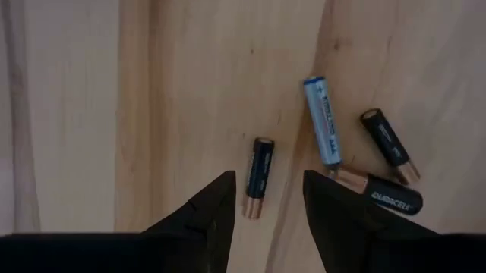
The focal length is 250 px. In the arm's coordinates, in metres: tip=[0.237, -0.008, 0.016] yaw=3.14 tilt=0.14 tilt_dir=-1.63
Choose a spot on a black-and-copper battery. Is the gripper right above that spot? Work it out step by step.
Black-and-copper battery: pixel (263, 144)
Spot straight below the gripper: (264, 169)
Error right in the picture ≈ 0.000 m
Error up in the picture ≈ 0.014 m
Picture right, in the arm's axes = (cos(yaw), sin(yaw)) = (cos(3.14), sin(3.14)) = (-1.000, 0.002)
Picture up, in the arm's axes = (-sin(yaw), cos(yaw)) = (-0.002, -1.000)
Move = error right × picture right + error up × picture up = 0.000 × (-1.000, 0.002) + 0.014 × (-0.002, -1.000) = (0.000, -0.014) m
Target = tip + move = (0.237, -0.008) + (0.000, -0.014) = (0.237, -0.022) m
Length of the move = √(0.000² + (-0.014)²) = 0.014 m
Lined up (within 0.02 m)? 0.014 < 0.02, so yes
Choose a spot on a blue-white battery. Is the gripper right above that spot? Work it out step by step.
Blue-white battery: pixel (316, 83)
Spot straight below the gripper: (264, 169)
Error right in the picture ≈ 0.023 m
Error up in the picture ≈ 0.043 m
Picture right, in the arm's axes = (cos(yaw), sin(yaw)) = (cos(3.14), sin(3.14)) = (-1.000, 0.002)
Picture up, in the arm's axes = (-sin(yaw), cos(yaw)) = (-0.002, -1.000)
Move = error right × picture right + error up × picture up = 0.023 × (-1.000, 0.002) + 0.043 × (-0.002, -1.000) = (-0.023, -0.043) m
Target = tip + move = (0.237, -0.008) + (-0.023, -0.043) = (0.214, -0.051) m
Length of the move = √((-0.023)² + (-0.043)²) = 0.049 m
Lined up (within 0.02 m)? 0.049 ≥ 0.02, so no
